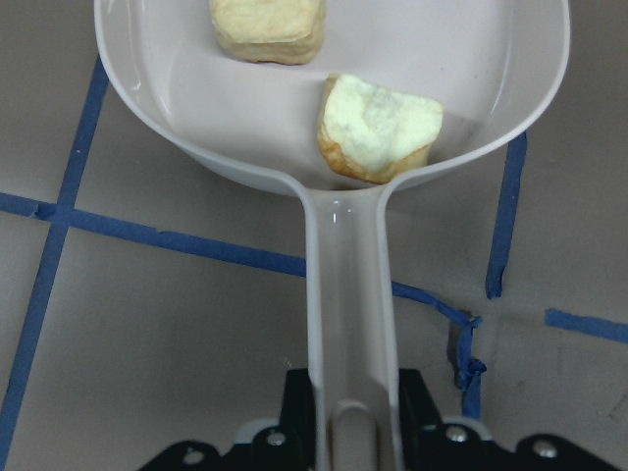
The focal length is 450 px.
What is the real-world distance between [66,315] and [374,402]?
18.1cm

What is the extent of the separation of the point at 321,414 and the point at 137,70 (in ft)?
0.57

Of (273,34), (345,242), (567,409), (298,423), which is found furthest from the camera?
(567,409)

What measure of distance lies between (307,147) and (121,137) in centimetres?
10.8

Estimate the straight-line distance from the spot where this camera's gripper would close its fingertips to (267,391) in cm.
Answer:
8.8

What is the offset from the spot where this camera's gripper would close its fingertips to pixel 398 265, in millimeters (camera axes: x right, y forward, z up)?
(32, 85, 42)

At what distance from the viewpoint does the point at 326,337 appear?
153 millimetres

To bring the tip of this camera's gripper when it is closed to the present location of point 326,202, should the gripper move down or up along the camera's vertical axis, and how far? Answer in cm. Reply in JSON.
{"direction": "up", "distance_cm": 7.0}

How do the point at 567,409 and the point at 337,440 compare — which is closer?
the point at 337,440

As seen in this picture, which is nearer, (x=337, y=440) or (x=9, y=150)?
(x=337, y=440)

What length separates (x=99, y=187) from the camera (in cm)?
25.0

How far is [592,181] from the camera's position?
25.1 centimetres

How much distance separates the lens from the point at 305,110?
228mm

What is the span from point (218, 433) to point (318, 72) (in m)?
0.19

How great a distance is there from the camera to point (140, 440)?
23.4cm

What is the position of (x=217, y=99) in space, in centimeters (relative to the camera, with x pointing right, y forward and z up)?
(-5.0, 22.8, 6.9)

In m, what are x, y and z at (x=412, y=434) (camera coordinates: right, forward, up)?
(0.027, 0.126, -0.055)

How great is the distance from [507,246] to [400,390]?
133 mm

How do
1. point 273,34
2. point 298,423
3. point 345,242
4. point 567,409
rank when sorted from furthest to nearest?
point 567,409 → point 273,34 → point 345,242 → point 298,423

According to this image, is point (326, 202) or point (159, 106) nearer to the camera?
point (326, 202)

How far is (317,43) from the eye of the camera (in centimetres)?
22.3

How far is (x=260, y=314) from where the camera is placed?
242 millimetres

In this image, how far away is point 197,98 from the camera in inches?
8.96

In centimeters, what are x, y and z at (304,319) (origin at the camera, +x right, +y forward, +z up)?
(-0.6, 24.1, -4.4)

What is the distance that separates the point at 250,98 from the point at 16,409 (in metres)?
0.20

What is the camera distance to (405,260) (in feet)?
0.81

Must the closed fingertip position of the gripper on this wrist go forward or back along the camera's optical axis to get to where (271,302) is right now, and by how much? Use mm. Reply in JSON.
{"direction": "forward", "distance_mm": 82}
